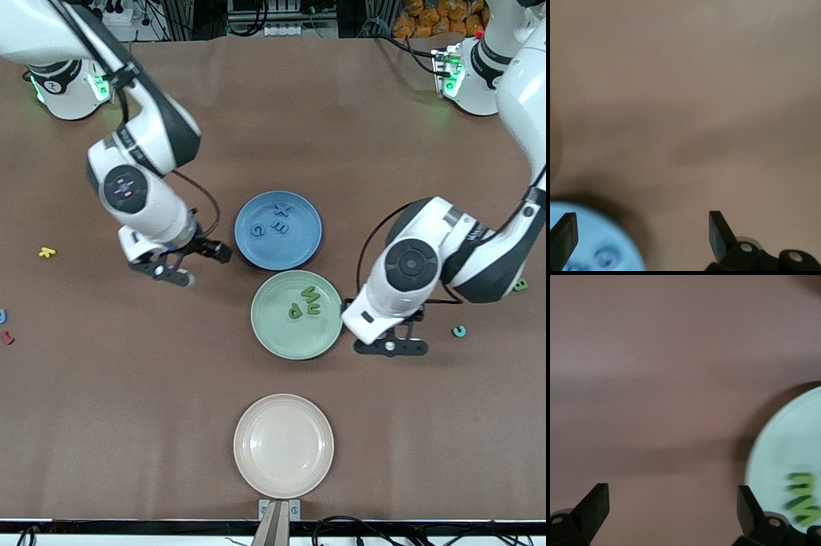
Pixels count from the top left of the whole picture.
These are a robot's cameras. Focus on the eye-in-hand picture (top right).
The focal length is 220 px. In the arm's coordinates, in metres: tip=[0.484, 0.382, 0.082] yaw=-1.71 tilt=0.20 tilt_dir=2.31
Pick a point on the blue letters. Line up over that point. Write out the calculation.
Blue letters: at (604, 258)
Where the gripper would land: (659, 164)
Offset right in the picture ≈ -0.071 m
Offset up in the picture ≈ -0.131 m
Picture right, in the arm's axes = (cos(yaw), sin(yaw)) = (cos(-1.71), sin(-1.71)) = (-0.139, -0.990)
Picture up, in the arm's axes = (-sin(yaw), cos(yaw)) = (0.990, -0.139)
Move = offset right × picture right + offset up × picture up = -0.071 × (-0.139, -0.990) + (-0.131) × (0.990, -0.139) = (-0.120, 0.088) m
Goal = tip + move = (0.484, 0.382) + (-0.120, 0.088) = (0.364, 0.470) m
Distance to move = √((-0.120)² + 0.088²) = 0.149 m
Lined up before the move (within 0.02 m)? 0.149 ≥ 0.02, so no
